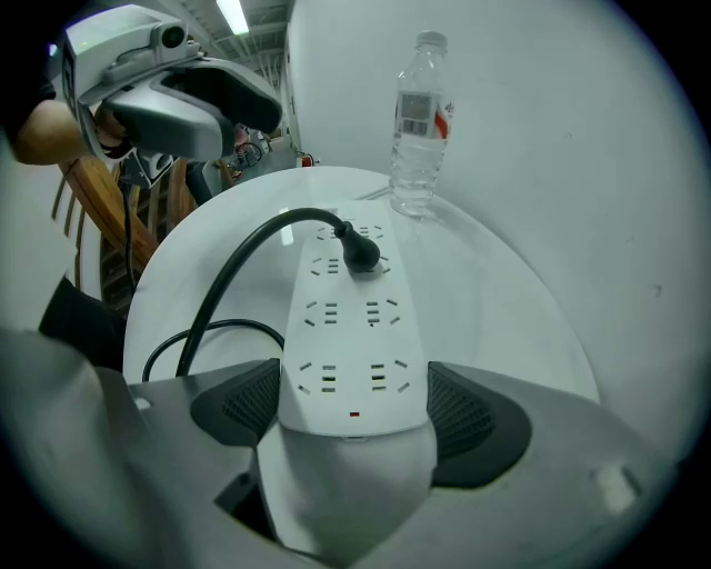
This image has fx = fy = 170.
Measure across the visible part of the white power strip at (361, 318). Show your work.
Actual size ≈ 9.0 cm
Endpoints: (289, 318), (414, 318)
Size in pixels = 414 - 289 = 125 px
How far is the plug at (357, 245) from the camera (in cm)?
13.0
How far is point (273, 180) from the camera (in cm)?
32.2
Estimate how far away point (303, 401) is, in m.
0.08
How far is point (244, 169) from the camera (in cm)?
265.9
